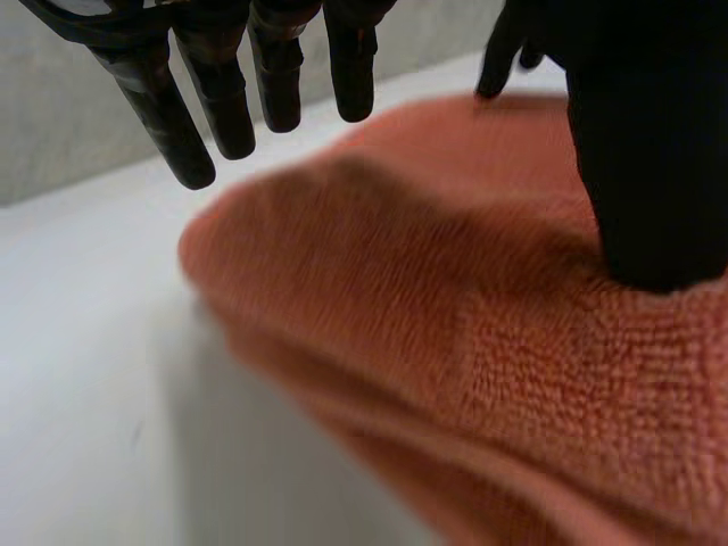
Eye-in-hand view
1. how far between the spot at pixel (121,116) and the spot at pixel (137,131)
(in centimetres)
2.4 centimeters
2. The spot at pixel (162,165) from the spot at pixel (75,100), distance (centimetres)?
11.9 centimeters
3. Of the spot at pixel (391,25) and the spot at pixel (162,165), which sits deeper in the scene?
The spot at pixel (391,25)
